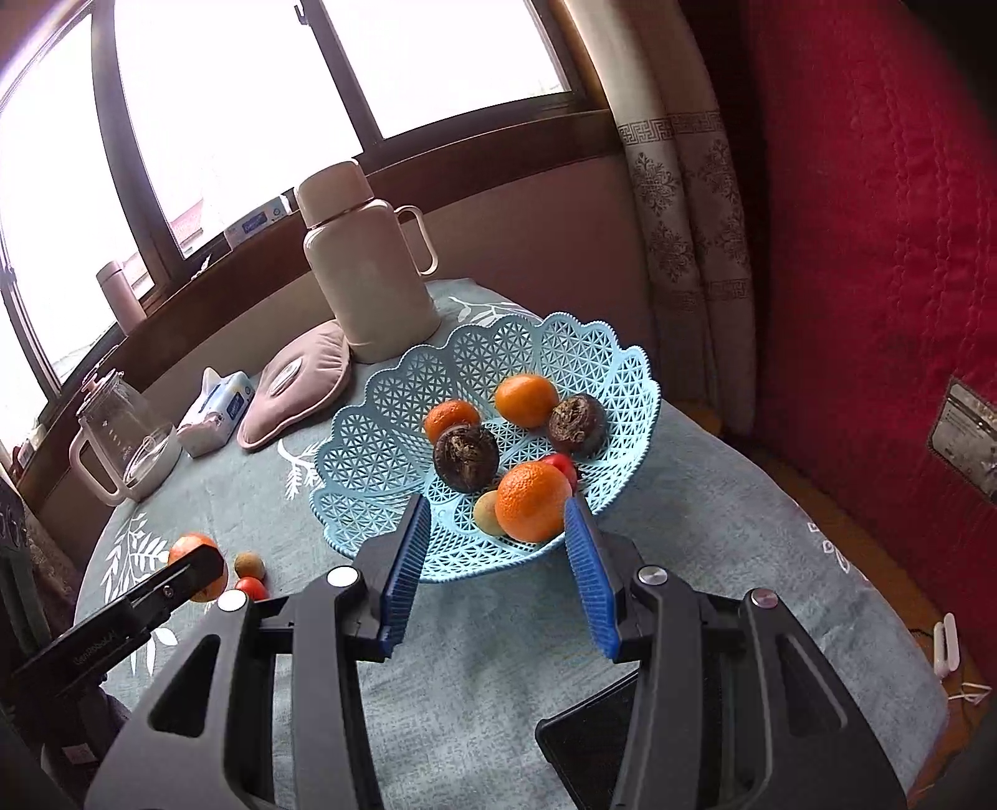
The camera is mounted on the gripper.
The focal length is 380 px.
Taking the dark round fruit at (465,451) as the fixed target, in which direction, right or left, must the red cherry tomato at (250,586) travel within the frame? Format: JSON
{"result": "right"}
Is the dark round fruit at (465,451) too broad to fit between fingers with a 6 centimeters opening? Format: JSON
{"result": false}
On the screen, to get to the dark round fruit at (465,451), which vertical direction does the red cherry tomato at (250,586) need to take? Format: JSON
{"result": "up"}
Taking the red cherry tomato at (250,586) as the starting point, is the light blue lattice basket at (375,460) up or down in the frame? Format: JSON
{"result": "up"}
